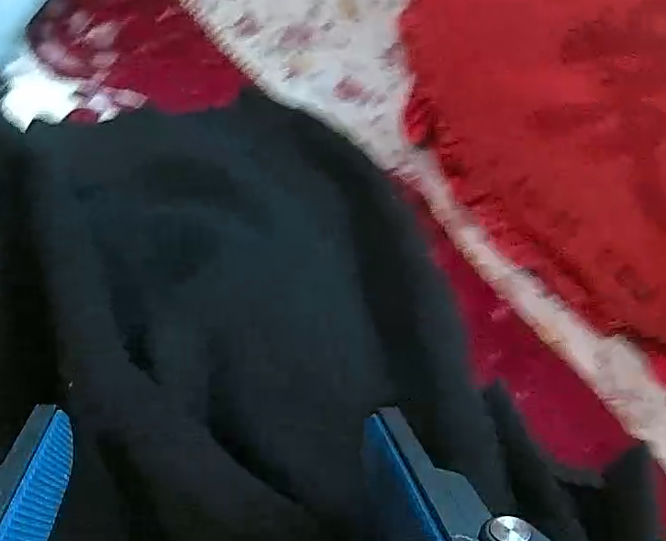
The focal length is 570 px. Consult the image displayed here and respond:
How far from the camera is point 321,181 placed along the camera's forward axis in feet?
0.867

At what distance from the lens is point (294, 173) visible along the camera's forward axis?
264 millimetres

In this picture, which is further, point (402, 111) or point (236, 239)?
point (402, 111)

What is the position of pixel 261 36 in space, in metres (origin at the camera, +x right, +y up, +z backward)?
(-0.057, 0.210, -0.475)

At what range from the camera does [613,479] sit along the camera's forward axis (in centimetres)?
17.3

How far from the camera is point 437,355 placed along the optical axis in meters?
0.182

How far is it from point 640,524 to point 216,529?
0.447 feet

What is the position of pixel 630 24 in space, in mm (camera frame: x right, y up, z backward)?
(167, 128, -254)

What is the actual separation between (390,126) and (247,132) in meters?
0.183

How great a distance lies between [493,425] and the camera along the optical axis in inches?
6.43

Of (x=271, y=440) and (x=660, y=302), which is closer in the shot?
(x=271, y=440)

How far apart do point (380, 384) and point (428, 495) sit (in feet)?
0.298

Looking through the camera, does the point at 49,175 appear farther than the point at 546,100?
No

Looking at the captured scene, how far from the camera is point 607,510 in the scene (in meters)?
0.166

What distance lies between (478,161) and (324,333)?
0.211 metres

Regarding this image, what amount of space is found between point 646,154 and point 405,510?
0.260 meters

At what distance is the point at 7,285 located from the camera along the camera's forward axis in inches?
6.91

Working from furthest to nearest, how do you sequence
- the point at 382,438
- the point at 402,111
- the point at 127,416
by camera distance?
the point at 402,111 > the point at 127,416 > the point at 382,438

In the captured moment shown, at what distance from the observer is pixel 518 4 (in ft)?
0.956

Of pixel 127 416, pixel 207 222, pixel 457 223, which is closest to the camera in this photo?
pixel 127 416

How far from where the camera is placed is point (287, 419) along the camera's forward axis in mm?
164

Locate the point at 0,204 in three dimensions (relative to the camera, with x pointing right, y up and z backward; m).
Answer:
(-0.130, 0.027, -0.195)

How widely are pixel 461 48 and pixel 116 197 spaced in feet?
0.754
